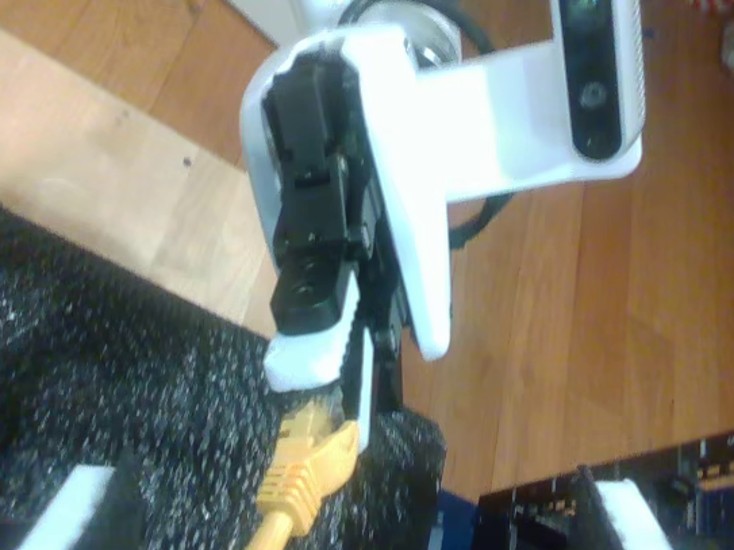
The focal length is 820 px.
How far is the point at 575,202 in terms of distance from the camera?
2.43 m

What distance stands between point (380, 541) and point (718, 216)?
2646 mm

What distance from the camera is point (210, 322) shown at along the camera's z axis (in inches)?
22.60

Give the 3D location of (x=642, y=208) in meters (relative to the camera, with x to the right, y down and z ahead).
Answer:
(0.875, -0.210, 2.637)

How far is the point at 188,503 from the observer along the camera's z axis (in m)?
0.53

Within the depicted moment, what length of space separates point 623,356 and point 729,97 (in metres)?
1.51

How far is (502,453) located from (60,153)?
1472mm

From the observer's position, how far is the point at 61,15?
163.1cm

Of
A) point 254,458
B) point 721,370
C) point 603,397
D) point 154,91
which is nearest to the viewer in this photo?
point 254,458

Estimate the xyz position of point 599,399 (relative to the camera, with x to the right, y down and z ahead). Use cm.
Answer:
(61.7, 33.0, 219.5)

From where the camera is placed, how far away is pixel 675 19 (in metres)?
3.23

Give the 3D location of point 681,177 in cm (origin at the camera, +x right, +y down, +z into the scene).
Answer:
(108.1, -33.4, 285.7)

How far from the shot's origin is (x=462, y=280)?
203.4 centimetres

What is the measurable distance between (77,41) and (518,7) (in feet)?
4.95

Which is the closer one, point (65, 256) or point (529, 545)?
point (65, 256)

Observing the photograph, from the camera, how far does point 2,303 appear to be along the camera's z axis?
49.8 centimetres

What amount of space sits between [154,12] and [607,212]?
1.44 meters

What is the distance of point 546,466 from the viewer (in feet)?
6.54

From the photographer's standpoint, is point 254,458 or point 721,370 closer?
point 254,458

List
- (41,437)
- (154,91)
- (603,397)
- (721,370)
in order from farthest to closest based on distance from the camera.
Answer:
(721,370)
(603,397)
(154,91)
(41,437)

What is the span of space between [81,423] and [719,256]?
2696mm

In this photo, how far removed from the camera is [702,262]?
8.977 ft

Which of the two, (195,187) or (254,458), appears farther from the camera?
(195,187)
